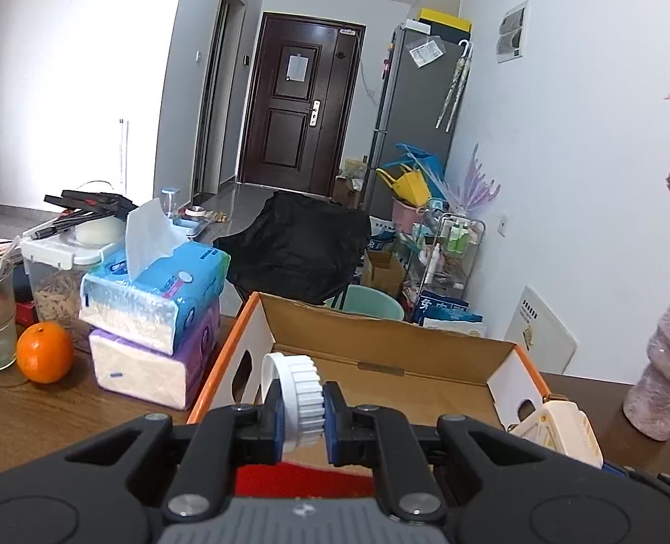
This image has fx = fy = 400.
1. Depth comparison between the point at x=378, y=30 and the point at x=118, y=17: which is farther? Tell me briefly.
Looks like the point at x=378, y=30.
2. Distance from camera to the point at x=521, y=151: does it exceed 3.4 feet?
Yes.
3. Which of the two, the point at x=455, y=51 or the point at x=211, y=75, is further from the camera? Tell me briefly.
The point at x=211, y=75 is further away.
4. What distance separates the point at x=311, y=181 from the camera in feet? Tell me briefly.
Approximately 14.9 feet.
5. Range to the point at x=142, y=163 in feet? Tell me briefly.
Around 7.7 feet.
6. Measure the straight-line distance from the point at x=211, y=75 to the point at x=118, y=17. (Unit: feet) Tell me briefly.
Around 4.1 feet, point to point.
